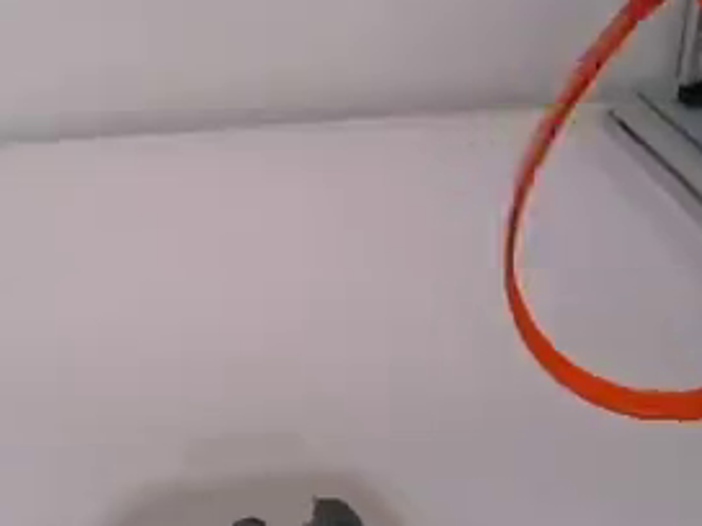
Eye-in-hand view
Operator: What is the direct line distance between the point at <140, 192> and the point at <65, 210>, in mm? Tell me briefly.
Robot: The point at <140, 192> and the point at <65, 210> sit about 63 millimeters from each other.
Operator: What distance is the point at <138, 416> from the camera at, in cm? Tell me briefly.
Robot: The depth of the point at <138, 416> is 55.8 centimeters.
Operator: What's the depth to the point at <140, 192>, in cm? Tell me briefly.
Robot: Seen from the camera, the point at <140, 192> lies at a depth of 81.3 centimeters.
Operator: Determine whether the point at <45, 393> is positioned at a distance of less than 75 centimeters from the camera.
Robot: yes
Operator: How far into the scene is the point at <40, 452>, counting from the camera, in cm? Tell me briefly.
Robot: Relative to the camera, the point at <40, 452> sits at a depth of 53.1 centimeters.
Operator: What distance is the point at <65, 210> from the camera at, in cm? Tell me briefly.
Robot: The estimated depth of the point at <65, 210> from the camera is 78.5 centimeters.
